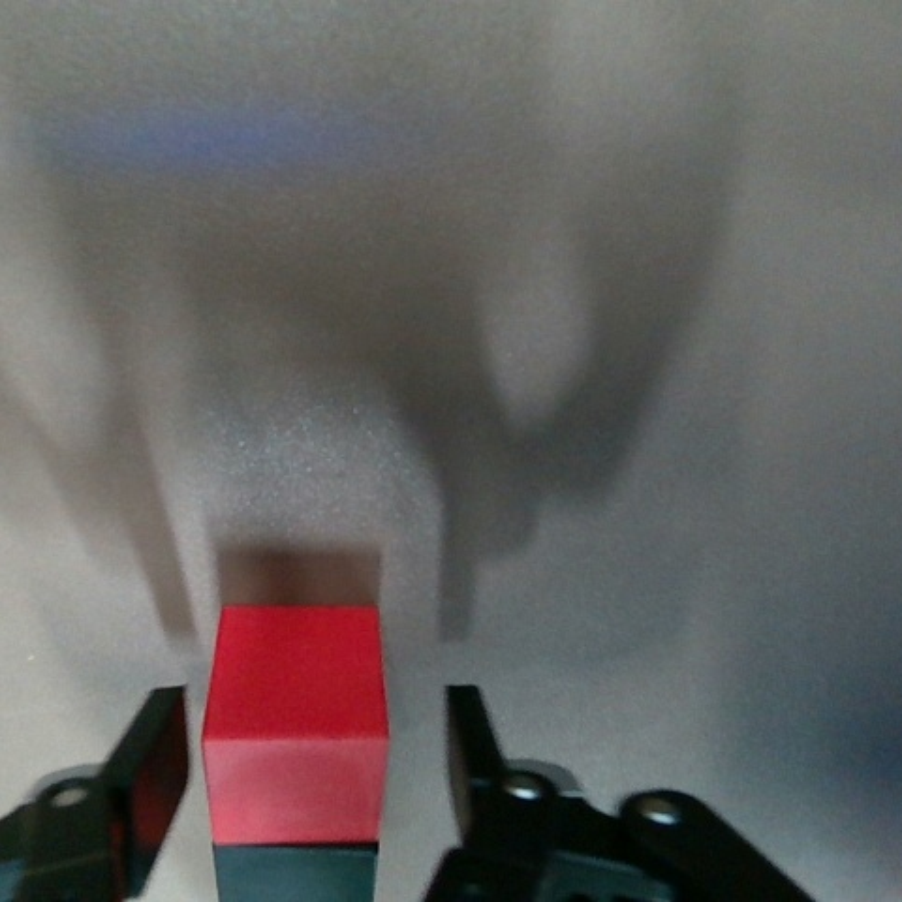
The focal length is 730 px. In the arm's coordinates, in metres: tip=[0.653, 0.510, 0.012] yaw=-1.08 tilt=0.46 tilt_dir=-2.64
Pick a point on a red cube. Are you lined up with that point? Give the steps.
Red cube: at (294, 741)
Where the gripper would land: (315, 718)
Offset right in the image ~ -0.002 m
Offset up in the image ~ 0.024 m, ignoring height (the point only appears below the landing spot because of the viewpoint)
Image right, in the arm's axes = (cos(yaw), sin(yaw)) = (cos(-1.08), sin(-1.08)) = (0.471, -0.882)
Image up, in the arm's axes = (-sin(yaw), cos(yaw)) = (0.882, 0.471)
Move = offset right * image right + offset up * image up = -0.002 * (0.471, -0.882) + 0.024 * (0.882, 0.471) = (0.020, 0.013) m
Goal = tip + move = (0.653, 0.510) + (0.020, 0.013) = (0.673, 0.523) m
Distance to move = sqrt(0.020**2 + 0.013**2) = 0.024 m
Lined up (within 0.02 m)? 0.024 >= 0.02, so no
